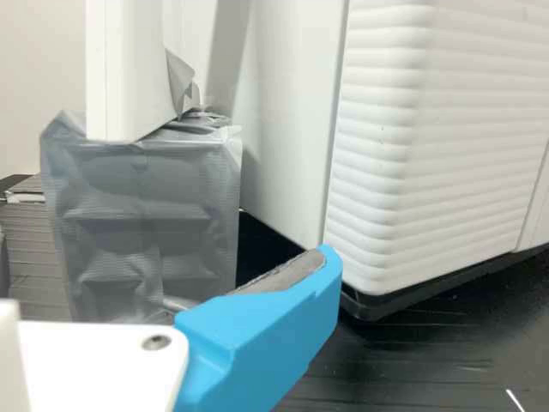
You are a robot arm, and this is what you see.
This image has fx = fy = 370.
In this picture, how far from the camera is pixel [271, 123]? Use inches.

9.2 inches

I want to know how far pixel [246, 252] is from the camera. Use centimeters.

30.6 centimeters

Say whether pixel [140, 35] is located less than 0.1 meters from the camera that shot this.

no

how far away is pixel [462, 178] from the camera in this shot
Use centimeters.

18.7 centimeters

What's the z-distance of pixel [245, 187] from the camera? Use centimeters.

27.9 centimeters

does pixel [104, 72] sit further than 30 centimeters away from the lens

no

